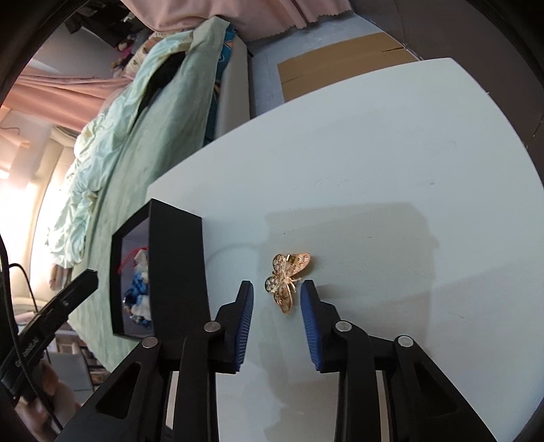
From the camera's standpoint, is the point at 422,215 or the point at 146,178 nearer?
the point at 422,215

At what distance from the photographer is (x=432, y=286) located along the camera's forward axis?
0.090m

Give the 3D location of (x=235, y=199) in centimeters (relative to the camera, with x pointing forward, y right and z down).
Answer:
(17.8, -3.4, -3.0)

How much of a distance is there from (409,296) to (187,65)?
756 mm

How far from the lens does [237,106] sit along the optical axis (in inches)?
25.39

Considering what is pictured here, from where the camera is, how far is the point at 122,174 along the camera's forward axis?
0.408m

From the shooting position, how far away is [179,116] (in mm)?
379

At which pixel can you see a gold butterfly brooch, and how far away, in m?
(287,280), 0.133 m

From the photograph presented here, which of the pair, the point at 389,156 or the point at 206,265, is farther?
the point at 206,265

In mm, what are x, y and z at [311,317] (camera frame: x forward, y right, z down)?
(87, 16, 37)

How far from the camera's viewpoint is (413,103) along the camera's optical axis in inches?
4.36

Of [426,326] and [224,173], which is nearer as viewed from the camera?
[426,326]

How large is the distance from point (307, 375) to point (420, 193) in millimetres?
135

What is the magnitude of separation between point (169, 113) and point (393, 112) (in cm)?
45.4

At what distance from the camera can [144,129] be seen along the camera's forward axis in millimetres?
420

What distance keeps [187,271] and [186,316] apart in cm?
3.8

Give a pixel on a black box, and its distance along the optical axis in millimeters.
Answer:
(177, 258), 155 millimeters

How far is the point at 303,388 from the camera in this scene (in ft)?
0.367

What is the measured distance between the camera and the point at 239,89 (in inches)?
27.18
